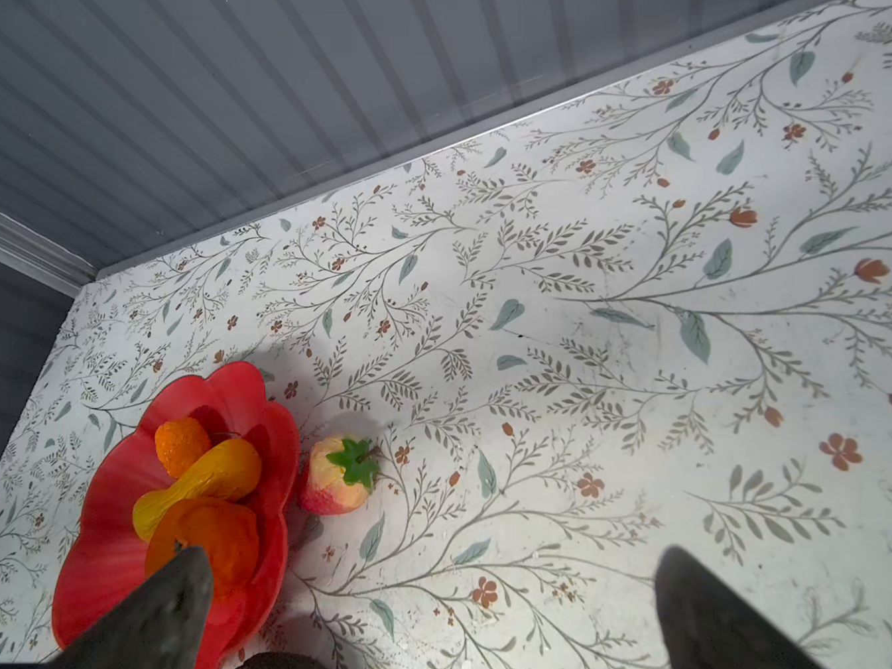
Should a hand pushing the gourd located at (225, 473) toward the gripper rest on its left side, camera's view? Yes.
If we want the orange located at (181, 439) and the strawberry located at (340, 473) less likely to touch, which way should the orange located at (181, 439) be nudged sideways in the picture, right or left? Left.
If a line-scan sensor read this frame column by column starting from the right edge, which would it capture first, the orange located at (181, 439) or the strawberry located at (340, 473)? The strawberry.
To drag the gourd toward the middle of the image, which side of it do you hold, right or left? Right.
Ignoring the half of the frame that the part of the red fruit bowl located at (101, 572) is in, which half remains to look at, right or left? Right.
